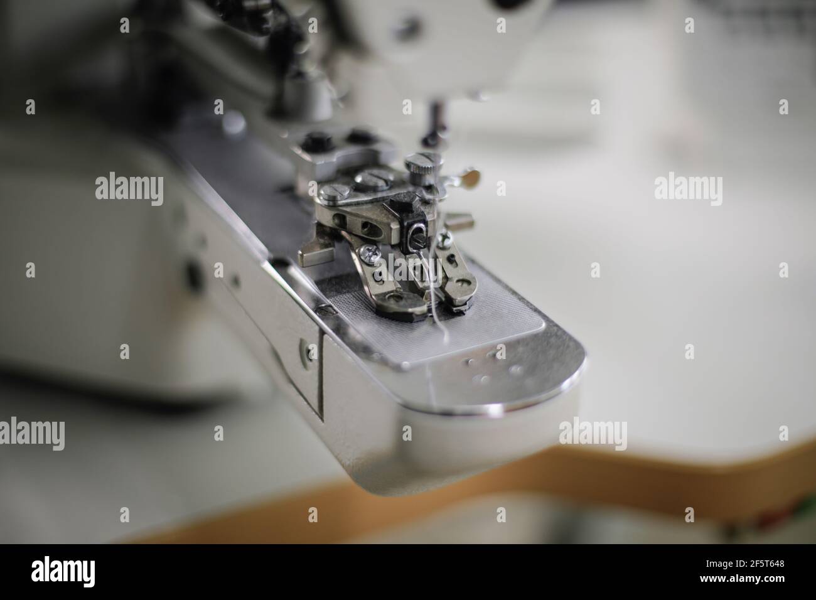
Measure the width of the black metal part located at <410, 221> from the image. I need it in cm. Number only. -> 0.7
